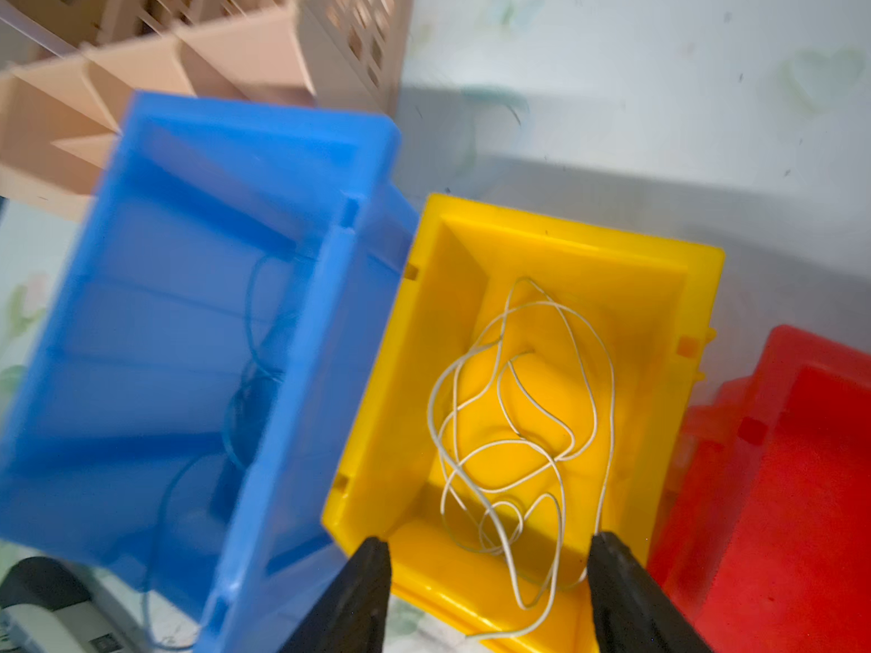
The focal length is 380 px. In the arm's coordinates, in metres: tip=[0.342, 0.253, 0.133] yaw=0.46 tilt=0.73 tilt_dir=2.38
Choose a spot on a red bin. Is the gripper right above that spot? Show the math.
Red bin: at (865, 511)
Where the gripper would land: (543, 481)
Offset right in the image ≈ 0.144 m
Offset up in the image ≈ -0.005 m
Image right, in the arm's axes = (cos(yaw), sin(yaw)) = (cos(0.46), sin(0.46)) = (0.896, 0.444)
Image up, in the arm's axes = (-sin(yaw), cos(yaw)) = (-0.444, 0.896)
Move = offset right · image right + offset up · image up = 0.144 · (0.896, 0.444) + (-0.005) · (-0.444, 0.896) = (0.131, 0.059) m
New position = tip + move = (0.342, 0.253) + (0.131, 0.059) = (0.473, 0.312) m
Distance to move = √(0.131² + 0.059²) = 0.144 m
Lined up (within 0.02 m)? 0.144 ≥ 0.02, so no
